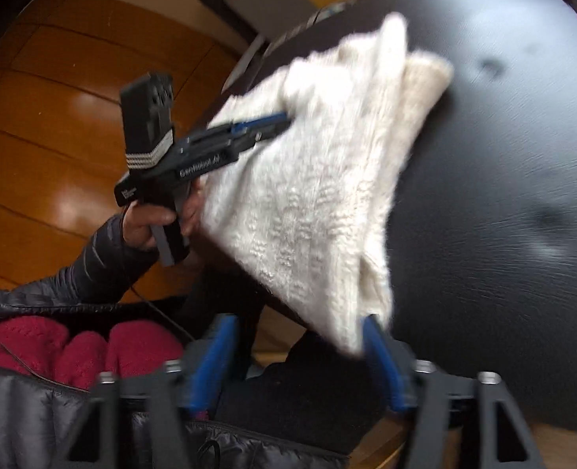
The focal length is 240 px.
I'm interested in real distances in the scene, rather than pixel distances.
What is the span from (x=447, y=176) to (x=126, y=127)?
0.758 ft

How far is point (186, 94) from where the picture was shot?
1.24m

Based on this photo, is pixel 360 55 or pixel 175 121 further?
pixel 175 121

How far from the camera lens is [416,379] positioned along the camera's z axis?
0.198 ft

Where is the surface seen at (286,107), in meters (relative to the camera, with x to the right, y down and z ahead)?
(-0.002, -0.125, 0.218)

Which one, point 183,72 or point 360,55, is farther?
point 183,72

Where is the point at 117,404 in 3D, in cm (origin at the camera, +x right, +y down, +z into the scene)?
(-5.2, 4.9, 4.5)

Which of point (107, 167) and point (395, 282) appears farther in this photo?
point (107, 167)

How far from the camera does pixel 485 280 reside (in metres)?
0.10

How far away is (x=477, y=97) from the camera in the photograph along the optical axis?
12.1cm

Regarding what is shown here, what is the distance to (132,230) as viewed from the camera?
0.21 meters

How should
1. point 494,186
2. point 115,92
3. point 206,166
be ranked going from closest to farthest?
1. point 494,186
2. point 206,166
3. point 115,92

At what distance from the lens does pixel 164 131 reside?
0.19 meters

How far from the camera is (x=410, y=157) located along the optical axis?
157mm

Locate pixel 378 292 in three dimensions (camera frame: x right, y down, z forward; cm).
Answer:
(5.1, 3.2, 12.8)

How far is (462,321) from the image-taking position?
0.10 meters

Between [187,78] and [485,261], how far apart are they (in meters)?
1.68

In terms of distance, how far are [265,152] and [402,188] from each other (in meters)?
0.12

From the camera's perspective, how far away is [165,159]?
0.18m

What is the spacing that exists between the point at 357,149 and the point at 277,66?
455 mm

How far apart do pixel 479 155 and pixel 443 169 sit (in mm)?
29

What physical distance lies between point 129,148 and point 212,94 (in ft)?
4.92

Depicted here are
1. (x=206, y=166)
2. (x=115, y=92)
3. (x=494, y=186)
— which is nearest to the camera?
(x=494, y=186)
